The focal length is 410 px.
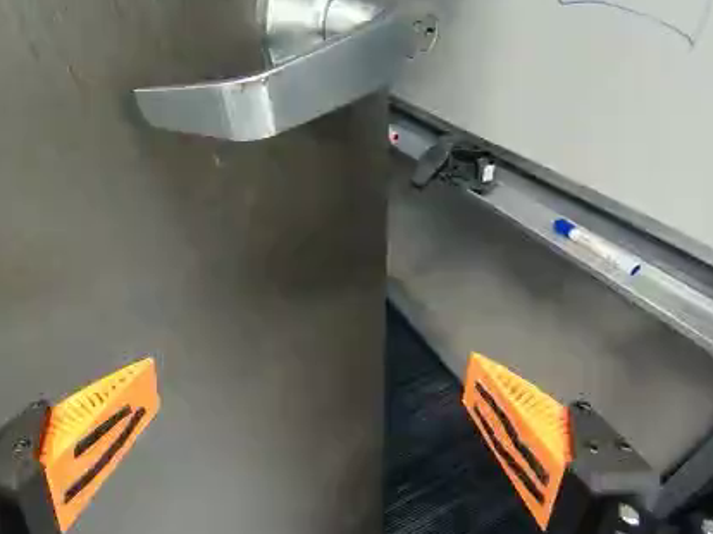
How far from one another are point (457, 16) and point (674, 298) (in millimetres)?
517

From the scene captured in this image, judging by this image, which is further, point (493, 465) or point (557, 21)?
point (493, 465)

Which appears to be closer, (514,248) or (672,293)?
(672,293)

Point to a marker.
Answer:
(598, 248)

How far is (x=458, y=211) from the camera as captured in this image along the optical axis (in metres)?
1.068

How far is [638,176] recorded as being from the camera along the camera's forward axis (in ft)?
1.765

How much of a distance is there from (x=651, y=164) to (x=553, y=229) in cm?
13.5

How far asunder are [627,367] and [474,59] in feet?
1.952

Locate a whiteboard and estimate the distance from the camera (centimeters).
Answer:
[632,12], 47.8 centimeters

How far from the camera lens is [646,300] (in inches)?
20.38

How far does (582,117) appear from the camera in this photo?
572 mm

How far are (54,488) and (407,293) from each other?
1.325m

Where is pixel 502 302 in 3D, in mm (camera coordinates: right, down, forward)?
(340, 84, 1027)

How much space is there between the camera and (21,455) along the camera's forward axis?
10.3 centimetres

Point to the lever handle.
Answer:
(272,81)

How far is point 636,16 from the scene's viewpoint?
476mm

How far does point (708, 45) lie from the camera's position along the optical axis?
0.433 meters

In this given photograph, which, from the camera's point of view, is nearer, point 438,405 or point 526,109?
point 526,109

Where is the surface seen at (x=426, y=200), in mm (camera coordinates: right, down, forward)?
(190, -186, 1187)

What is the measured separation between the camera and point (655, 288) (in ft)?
1.717
